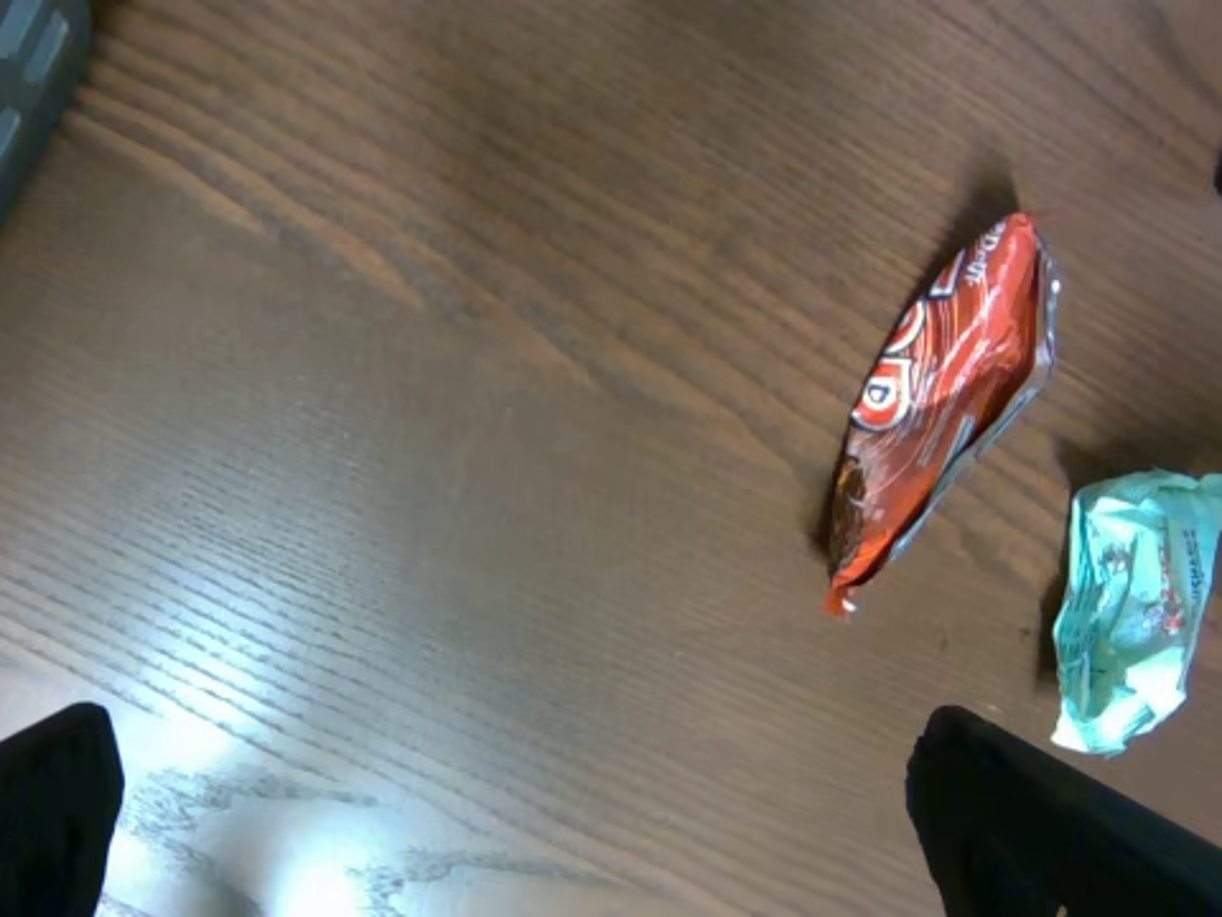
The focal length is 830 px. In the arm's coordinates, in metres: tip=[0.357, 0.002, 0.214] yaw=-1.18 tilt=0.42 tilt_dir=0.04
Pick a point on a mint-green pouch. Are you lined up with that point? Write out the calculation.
Mint-green pouch: pixel (1149, 518)
Where the gripper would land: (421, 510)
Gap right in the picture ≈ 0.273 m
Gap up in the picture ≈ 0.000 m
Picture right, in the arm's axes = (cos(yaw), sin(yaw)) = (cos(-1.18), sin(-1.18)) = (0.381, -0.925)
Picture up, in the arm's axes = (-sin(yaw), cos(yaw)) = (0.925, 0.381)
Move = gap right × picture right + gap up × picture up = 0.273 × (0.381, -0.925) + 0.000 × (0.925, 0.381) = (0.104, -0.253) m
Goal = tip + move = (0.357, 0.002) + (0.104, -0.253) = (0.461, -0.251) m
Length of the move = √(0.104² + (-0.253)²) = 0.274 m
Lined up (within 0.02 m)? 0.274 ≥ 0.02, so no
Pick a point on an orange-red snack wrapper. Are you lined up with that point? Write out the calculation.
Orange-red snack wrapper: pixel (961, 368)
Where the gripper would land: (421, 510)
Gap right in the picture ≈ 0.204 m
Gap up in the picture ≈ 0.057 m
Picture right, in the arm's axes = (cos(yaw), sin(yaw)) = (cos(-1.18), sin(-1.18)) = (0.381, -0.925)
Picture up, in the arm's axes = (-sin(yaw), cos(yaw)) = (0.925, 0.381)
Move = gap right × picture right + gap up × picture up = 0.204 × (0.381, -0.925) + 0.057 × (0.925, 0.381) = (0.130, -0.167) m
Goal = tip + move = (0.357, 0.002) + (0.130, -0.167) = (0.487, -0.165) m
Length of the move = √(0.130² + (-0.167)²) = 0.212 m
Lined up (within 0.02 m)? 0.212 ≥ 0.02, so no
